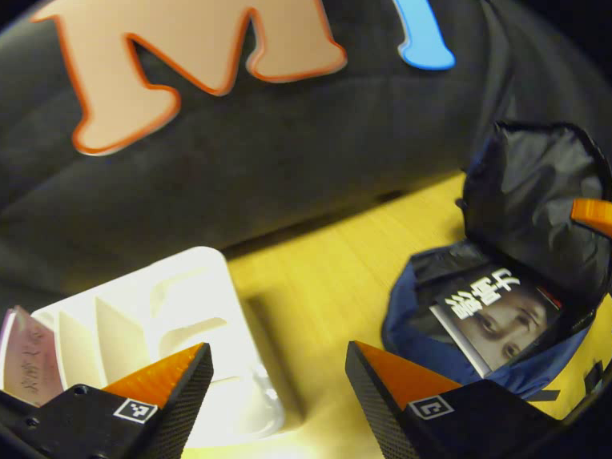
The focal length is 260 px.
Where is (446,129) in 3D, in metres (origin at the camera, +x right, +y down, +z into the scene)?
(0.323, -0.257, 0.478)

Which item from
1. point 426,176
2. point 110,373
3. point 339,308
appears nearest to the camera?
point 110,373

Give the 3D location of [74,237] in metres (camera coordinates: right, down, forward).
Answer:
(-0.363, 0.009, 0.283)

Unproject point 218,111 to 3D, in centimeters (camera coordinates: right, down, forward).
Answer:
(-10.6, -17.1, 27.9)

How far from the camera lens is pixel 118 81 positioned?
0.591 ft

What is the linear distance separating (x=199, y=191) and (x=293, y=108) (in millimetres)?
190

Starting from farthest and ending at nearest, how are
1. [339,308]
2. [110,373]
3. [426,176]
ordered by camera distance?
[426,176], [339,308], [110,373]

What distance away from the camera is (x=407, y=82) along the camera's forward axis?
36.6cm

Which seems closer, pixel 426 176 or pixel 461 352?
pixel 461 352

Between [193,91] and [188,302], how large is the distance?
28.3 cm

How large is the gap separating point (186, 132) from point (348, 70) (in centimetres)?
25.5

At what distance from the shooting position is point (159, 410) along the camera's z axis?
0.186ft

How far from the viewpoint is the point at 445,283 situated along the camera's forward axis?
1.114 feet

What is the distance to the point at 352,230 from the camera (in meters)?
0.521

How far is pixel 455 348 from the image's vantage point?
0.265 m

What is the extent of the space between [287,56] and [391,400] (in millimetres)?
380

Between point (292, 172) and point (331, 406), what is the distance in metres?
0.398

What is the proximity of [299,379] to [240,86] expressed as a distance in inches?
17.82

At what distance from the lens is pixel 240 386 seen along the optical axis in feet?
0.636

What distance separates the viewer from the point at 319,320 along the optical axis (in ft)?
1.232

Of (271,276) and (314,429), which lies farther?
(271,276)

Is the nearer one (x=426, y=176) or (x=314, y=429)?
(x=314, y=429)

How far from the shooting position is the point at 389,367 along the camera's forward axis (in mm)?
104
